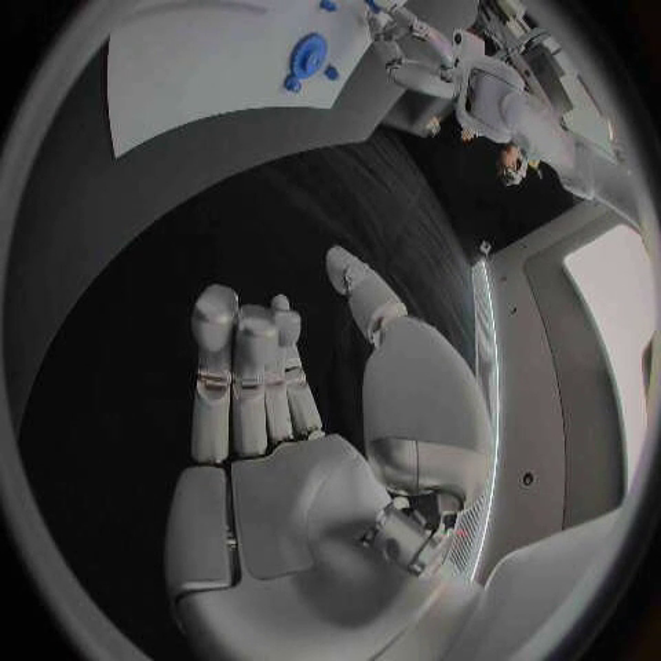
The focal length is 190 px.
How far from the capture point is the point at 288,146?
0.324 m

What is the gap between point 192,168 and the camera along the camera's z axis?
179 millimetres

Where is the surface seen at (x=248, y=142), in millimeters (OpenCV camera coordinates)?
(-123, -244, 229)

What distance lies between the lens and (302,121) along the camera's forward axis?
0.282 metres

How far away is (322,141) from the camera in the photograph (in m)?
0.410

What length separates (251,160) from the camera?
0.893 ft

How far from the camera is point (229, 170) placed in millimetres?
246

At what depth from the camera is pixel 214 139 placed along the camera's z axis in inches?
6.77

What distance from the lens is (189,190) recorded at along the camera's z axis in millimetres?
204

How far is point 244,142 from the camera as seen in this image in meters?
0.222
